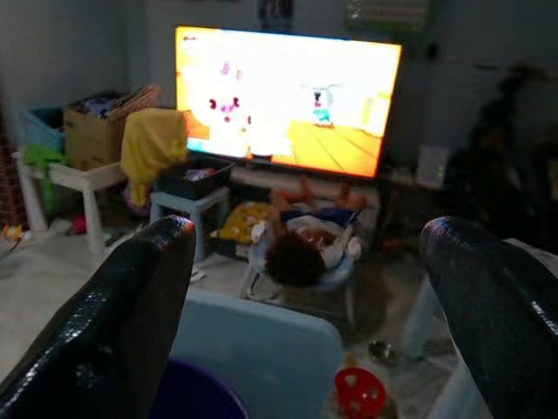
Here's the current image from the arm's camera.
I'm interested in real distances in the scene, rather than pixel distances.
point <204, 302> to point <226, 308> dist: 3.0 cm.
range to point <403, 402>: 103.5 cm.
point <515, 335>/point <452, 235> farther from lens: Point <452, 235>.
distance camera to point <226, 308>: 45.3 cm.
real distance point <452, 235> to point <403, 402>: 115.0 cm.
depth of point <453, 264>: 8.7 cm.
